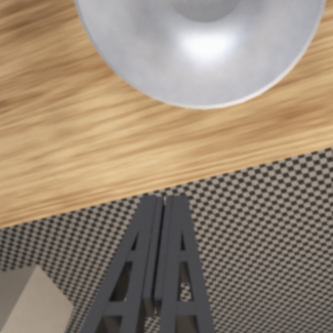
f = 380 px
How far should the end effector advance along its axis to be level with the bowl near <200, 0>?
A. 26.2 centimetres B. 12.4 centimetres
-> A. 26.2 centimetres
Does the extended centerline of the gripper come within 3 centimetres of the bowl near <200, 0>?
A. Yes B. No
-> A. Yes
